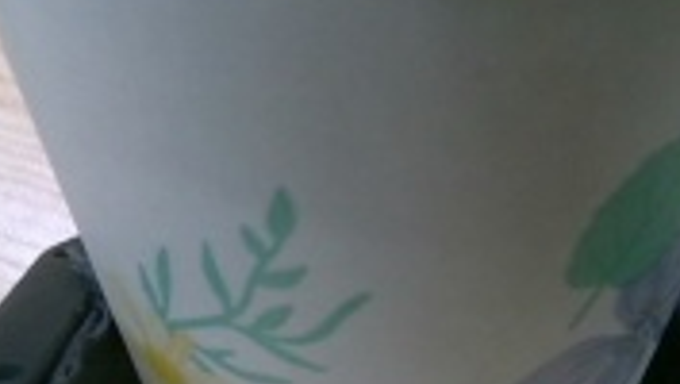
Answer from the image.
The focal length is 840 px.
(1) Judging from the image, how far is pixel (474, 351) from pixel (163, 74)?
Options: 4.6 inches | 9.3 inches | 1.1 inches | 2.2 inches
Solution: 1.1 inches
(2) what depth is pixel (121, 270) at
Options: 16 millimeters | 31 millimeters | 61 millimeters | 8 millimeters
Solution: 61 millimeters
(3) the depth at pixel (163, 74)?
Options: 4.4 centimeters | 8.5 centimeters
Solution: 4.4 centimeters
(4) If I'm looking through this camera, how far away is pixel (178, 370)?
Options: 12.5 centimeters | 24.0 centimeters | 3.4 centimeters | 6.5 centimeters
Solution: 6.5 centimeters
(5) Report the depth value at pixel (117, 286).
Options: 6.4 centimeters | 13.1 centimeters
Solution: 6.4 centimeters
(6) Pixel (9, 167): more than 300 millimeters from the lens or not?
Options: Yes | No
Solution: No
